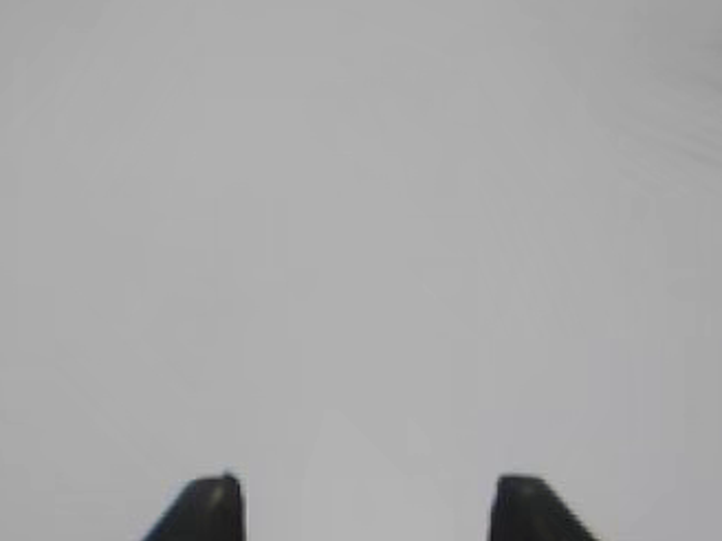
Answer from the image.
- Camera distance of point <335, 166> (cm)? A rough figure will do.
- Roughly 44 cm
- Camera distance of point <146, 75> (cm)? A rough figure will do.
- Roughly 48 cm
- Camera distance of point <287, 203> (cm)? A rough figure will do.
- Roughly 43 cm
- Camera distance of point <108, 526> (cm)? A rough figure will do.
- Roughly 34 cm
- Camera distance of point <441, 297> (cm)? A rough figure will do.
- Roughly 40 cm
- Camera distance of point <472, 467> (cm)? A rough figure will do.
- Roughly 35 cm
